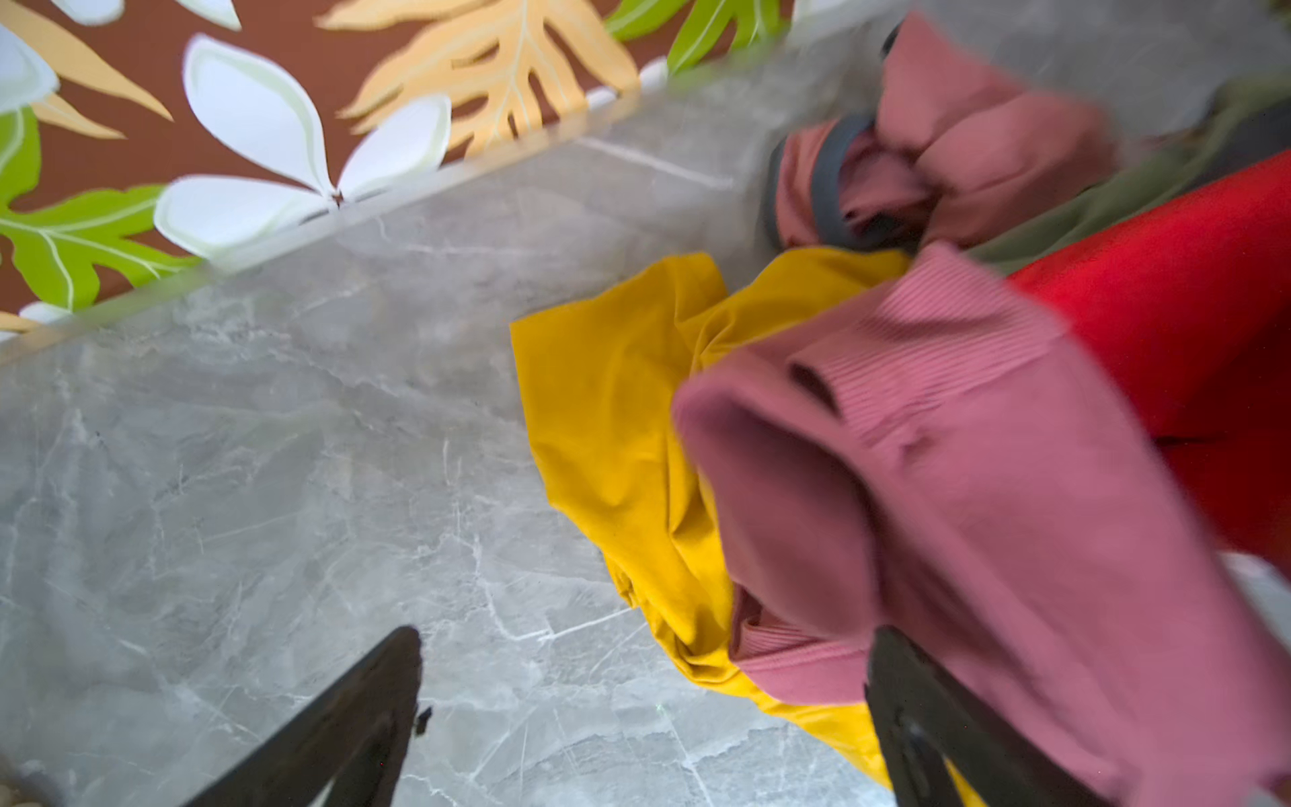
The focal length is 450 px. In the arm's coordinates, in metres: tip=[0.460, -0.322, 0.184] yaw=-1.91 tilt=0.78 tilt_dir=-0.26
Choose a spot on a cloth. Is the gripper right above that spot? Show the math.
Cloth: pixel (975, 149)
Where the gripper would land: (658, 600)
Error right in the picture ≈ 0.159 m
Error up in the picture ≈ 0.194 m
Picture right, in the arm's axes = (cos(yaw), sin(yaw)) = (cos(-1.91), sin(-1.91)) = (-0.333, -0.943)
Picture up, in the arm's axes = (-sin(yaw), cos(yaw)) = (0.943, -0.333)
Move = error right × picture right + error up × picture up = 0.159 × (-0.333, -0.943) + 0.194 × (0.943, -0.333) = (0.130, -0.215) m
New position = tip + move = (0.460, -0.322) + (0.130, -0.215) = (0.590, -0.537) m
Length of the move = √(0.130² + (-0.215)²) = 0.251 m
Lined up (within 0.02 m)? 0.251 ≥ 0.02, so no
